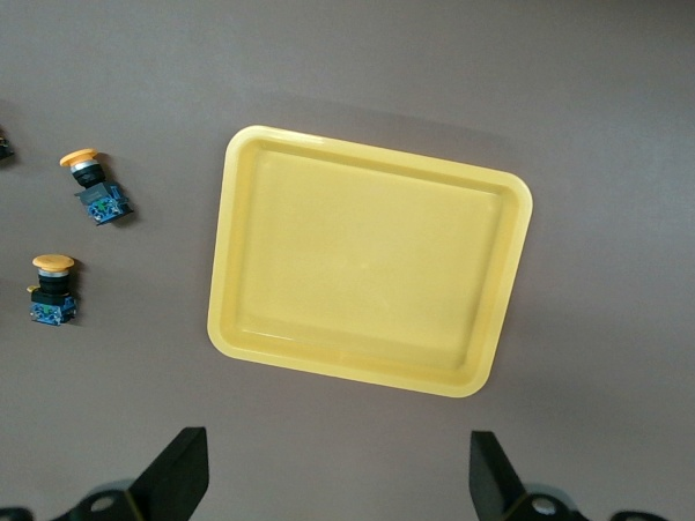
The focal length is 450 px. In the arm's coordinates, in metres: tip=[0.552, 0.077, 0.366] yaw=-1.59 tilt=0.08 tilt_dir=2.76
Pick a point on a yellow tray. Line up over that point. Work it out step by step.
Yellow tray: at (366, 260)
Where the gripper would land: (369, 270)
Offset right in the picture ≈ -0.004 m
Offset up in the picture ≈ 0.012 m
Picture right, in the arm's axes = (cos(yaw), sin(yaw)) = (cos(-1.59), sin(-1.59)) = (-0.019, -1.000)
Picture up, in the arm's axes = (-sin(yaw), cos(yaw)) = (1.000, -0.019)
Move = offset right × picture right + offset up × picture up = -0.004 × (-0.019, -1.000) + 0.012 × (1.000, -0.019) = (0.012, 0.004) m
Goal = tip + move = (0.552, 0.077) + (0.012, 0.004) = (0.564, 0.081) m
Distance to move = √(0.012² + 0.004²) = 0.013 m
Lined up already (within 0.02 m)? 0.013 < 0.02, so yes
